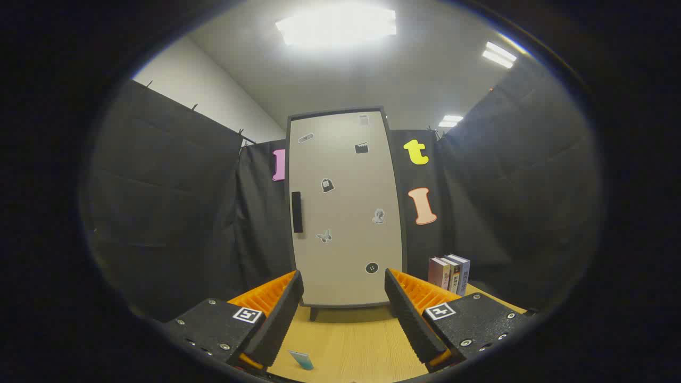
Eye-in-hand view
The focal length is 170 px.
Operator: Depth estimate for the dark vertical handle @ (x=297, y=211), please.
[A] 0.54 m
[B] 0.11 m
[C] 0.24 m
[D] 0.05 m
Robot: [A] 0.54 m
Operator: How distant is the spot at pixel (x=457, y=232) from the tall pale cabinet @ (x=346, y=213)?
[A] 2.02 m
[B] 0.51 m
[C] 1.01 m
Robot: [C] 1.01 m
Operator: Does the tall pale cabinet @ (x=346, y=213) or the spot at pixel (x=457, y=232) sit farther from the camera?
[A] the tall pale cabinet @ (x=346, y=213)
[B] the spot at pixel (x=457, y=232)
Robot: [B] the spot at pixel (x=457, y=232)
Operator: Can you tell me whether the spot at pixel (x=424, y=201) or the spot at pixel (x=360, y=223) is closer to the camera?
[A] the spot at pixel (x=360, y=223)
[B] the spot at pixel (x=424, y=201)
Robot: [A] the spot at pixel (x=360, y=223)
